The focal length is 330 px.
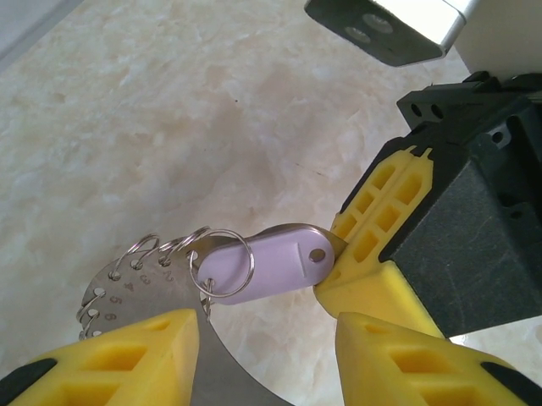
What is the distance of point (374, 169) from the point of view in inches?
5.16

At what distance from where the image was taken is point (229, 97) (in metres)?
0.379

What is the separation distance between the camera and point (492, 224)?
0.092 metres

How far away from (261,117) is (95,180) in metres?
0.185

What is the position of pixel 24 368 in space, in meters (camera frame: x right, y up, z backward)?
(-0.045, -0.031, -0.062)

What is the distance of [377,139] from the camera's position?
0.362 meters

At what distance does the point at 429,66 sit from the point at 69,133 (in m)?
0.426

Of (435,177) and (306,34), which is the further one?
(306,34)

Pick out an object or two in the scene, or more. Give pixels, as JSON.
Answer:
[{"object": "thin grey ring-fringed hoop", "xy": [135, 292]}]

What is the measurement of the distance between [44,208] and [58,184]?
0.027 m

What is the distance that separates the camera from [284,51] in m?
0.408

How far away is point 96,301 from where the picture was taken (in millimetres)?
118

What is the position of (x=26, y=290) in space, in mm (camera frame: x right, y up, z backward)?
(-212, -75, -292)

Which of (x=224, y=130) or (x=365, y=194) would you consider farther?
(x=224, y=130)

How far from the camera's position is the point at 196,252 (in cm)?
11.7

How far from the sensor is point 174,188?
334mm

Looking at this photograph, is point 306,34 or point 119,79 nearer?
point 119,79

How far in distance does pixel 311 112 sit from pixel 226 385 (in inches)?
12.14
